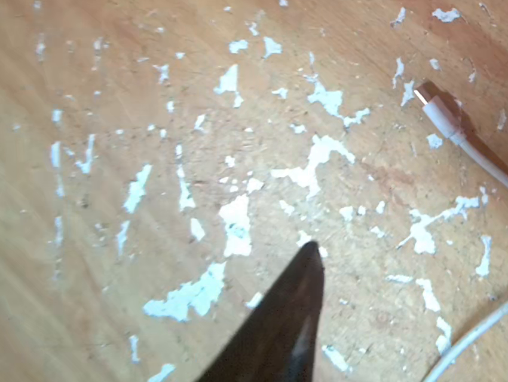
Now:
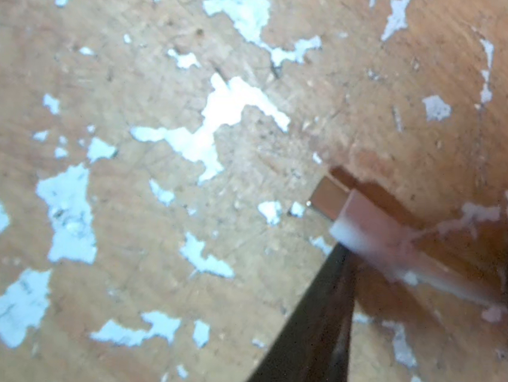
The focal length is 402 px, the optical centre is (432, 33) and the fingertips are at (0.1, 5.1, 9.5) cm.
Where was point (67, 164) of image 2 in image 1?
[237, 196]
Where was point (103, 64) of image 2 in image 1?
[256, 136]
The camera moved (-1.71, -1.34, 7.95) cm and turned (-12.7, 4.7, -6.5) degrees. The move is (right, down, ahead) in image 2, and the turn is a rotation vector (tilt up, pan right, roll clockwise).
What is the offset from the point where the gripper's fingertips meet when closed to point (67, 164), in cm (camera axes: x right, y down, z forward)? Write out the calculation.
Same point in image 1: (237, 196)
Lens distortion: small
Without the rotation = (237, 196) rotated by (12.7, -4.7, 6.5) degrees = (195, 80)
Parallax in x = 195 - 67 = 128 px
Pixels from centre = 195 - 432 = -237 px
Depth = (focal length · move right - pixels from centre · move ahead) / parallax = (402 · (-1.71) - (-237) · 7.95) / 128 = (-687.42 - (-1884.15)) / 128 = 1196.73 / 128 = 9.3 cm
Right of the camera = (x - centre x) · depth / focal length = (67 - 432) · 9.3 / 402 = -8.4 cm
Down from the camera = (y - centre y) · depth / focal length = (164 - 33) · 9.3 / 402 = 3.0 cm
Offset = (right, down, depth) - fingertips = (-8.4, 3.0, 9.3) - (0.1, 5.1, 9.5) = (-8.5, -2.1, -0.2) cm
Between the fingers? no
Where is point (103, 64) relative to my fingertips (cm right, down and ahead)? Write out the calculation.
Same point in image 1: (256, 136)
Lens distortion: small
Without the rotation = (256, 136) rotated by (12.7, -4.7, 6.5) degrees = (215, 25)
Parallax in x = 215 - 103 = 112 px
Pixels from centre = 215 - 432 = -217 px
Depth = (focal length · move right - pixels from centre · move ahead) / parallax = (402 · (-1.71) - (-217) · 7.95) / 112 = (-687.42 - (-1725.15)) / 112 = 1037.73 / 112 = 9.3 cm
Right of the camera = (x - centre x) · depth / focal length = (103 - 432) · 9.3 / 402 = -7.6 cm
Down from the camera = (y - centre y) · depth / focal length = (64 - 33) · 9.3 / 402 = 0.7 cm
Offset = (right, down, depth) - fingertips = (-7.6, 0.7, 9.3) - (0.1, 5.1, 9.5) = (-7.7, -4.4, -0.2) cm
Between the fingers? no
